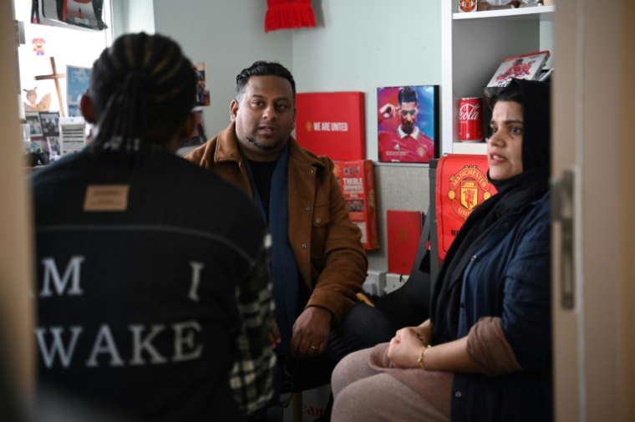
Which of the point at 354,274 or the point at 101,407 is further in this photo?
the point at 354,274

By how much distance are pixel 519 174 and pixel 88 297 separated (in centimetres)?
109

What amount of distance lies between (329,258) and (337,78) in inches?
53.3

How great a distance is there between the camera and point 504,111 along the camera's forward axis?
1.83 m

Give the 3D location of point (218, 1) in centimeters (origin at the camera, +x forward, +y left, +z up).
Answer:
(325, 43, 91)

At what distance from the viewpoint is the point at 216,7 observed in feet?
10.6

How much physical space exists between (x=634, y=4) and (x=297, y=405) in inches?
72.2

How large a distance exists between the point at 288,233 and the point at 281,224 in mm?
41

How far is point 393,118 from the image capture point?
3312mm

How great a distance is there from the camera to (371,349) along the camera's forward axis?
6.58 feet

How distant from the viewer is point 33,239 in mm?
1092

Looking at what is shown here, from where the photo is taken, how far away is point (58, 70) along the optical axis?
2938mm

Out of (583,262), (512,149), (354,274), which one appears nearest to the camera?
(583,262)

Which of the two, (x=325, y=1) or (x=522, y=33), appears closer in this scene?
(x=522, y=33)

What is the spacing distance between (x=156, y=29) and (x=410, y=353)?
71.9 inches

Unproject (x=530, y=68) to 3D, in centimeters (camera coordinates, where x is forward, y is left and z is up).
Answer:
(248, -71, 47)

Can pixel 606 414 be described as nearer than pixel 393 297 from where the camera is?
Yes

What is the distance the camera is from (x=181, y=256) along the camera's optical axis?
3.61ft

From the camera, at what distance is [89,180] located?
1131 mm

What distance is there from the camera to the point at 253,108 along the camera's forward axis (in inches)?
96.0

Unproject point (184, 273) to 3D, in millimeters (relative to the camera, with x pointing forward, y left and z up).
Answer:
(1101, 196, -92)

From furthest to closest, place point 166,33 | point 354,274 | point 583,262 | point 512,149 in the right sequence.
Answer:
point 166,33 → point 354,274 → point 512,149 → point 583,262

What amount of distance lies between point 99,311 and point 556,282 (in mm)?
649
